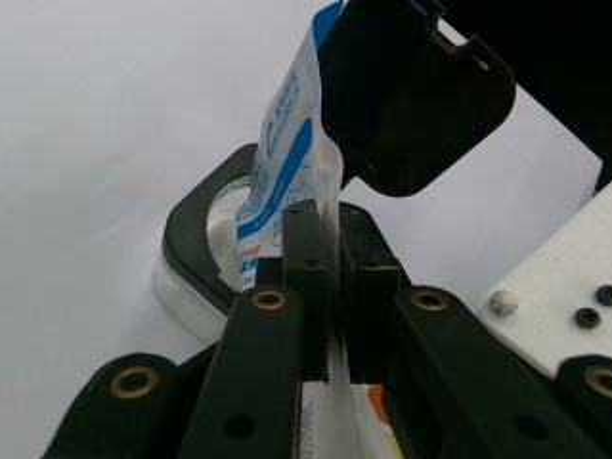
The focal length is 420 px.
Q: Tell me which of the spot at pixel (400, 62) and the spot at pixel (251, 364) is more distant from the lens.
A: The spot at pixel (400, 62) is farther.
Q: As seen in the photo, which lies farther from the camera: the spot at pixel (362, 167) or the spot at pixel (324, 316)?
A: I think the spot at pixel (362, 167).
Q: Camera distance of the spot at pixel (83, 150)?
A: Roughly 23.9 cm from the viewpoint.
Q: Based on this photo, what's the distance between the spot at pixel (251, 364) and the spot at pixel (400, 62)?
A: They're about 13.7 cm apart.
